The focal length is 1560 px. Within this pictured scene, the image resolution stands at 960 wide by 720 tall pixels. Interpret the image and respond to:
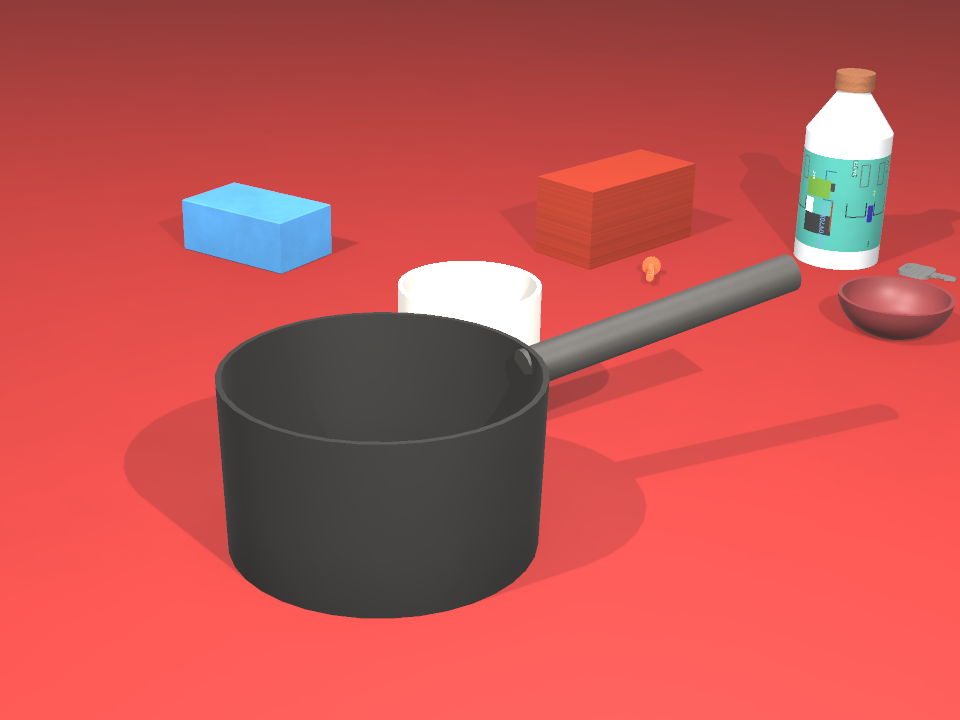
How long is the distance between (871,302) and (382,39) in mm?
1072

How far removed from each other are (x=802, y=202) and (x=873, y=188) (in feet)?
0.189

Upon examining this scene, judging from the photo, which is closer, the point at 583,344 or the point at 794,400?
the point at 583,344

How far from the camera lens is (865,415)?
986 mm

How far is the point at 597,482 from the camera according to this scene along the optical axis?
89.4 cm

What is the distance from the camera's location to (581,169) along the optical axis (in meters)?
1.266

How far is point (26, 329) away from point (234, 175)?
0.403m

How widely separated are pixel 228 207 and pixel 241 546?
0.497m

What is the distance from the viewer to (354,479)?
28.57 inches

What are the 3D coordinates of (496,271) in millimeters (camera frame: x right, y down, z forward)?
(11, -57, 1002)

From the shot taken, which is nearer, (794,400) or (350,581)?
(350,581)

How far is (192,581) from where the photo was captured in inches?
30.93

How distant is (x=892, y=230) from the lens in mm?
1340

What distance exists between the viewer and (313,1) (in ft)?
7.570

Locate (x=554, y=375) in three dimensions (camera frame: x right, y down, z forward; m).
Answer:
(0.040, 0.008, 0.831)

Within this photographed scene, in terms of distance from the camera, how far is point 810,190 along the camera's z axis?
1.235 meters

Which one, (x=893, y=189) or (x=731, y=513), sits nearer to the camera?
(x=731, y=513)

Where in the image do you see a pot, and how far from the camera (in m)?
(414, 493), 0.731 m

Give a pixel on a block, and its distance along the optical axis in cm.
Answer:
[614, 208], 123.1 cm
